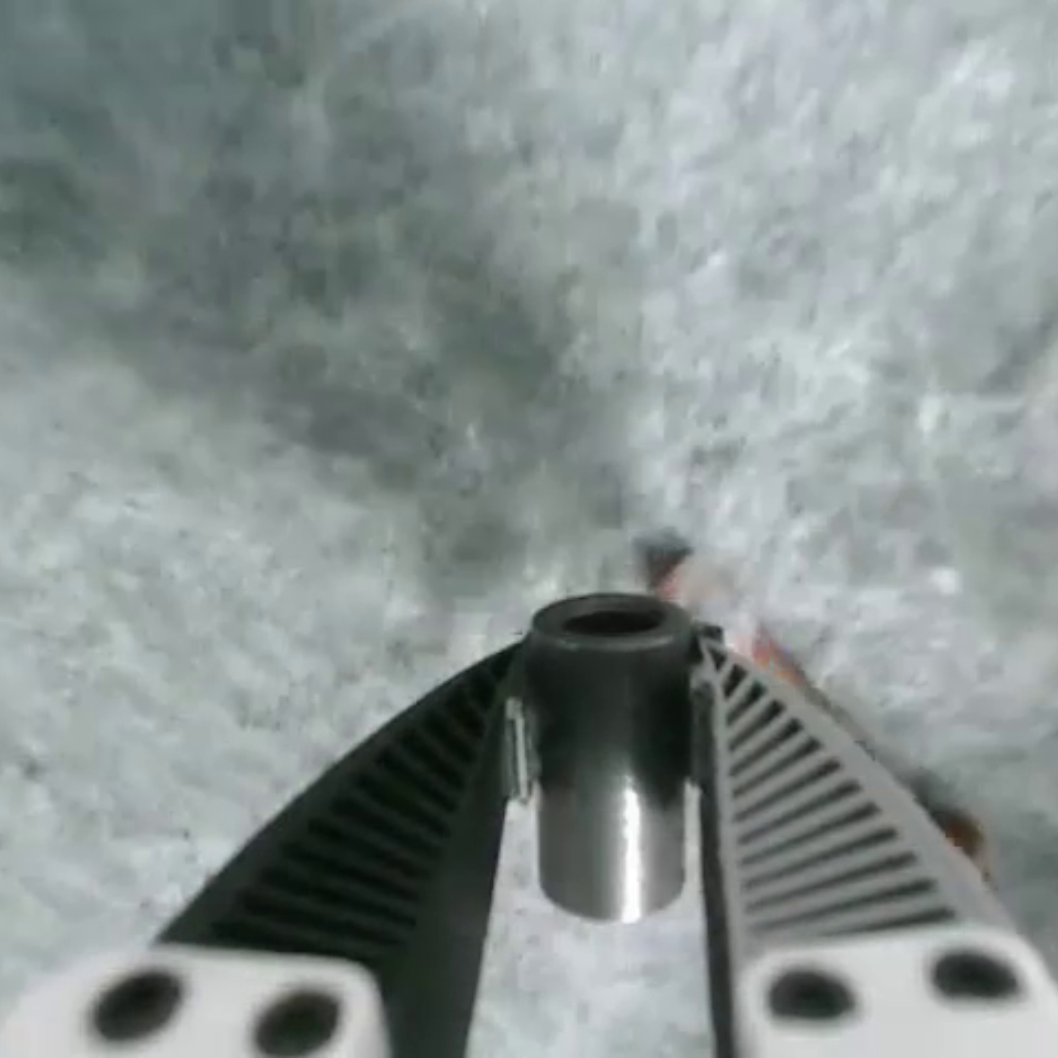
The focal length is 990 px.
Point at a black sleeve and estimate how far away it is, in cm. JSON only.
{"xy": [609, 772], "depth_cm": 11.0}
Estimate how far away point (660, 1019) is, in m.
0.172
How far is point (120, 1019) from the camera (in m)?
0.070
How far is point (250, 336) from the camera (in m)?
0.139
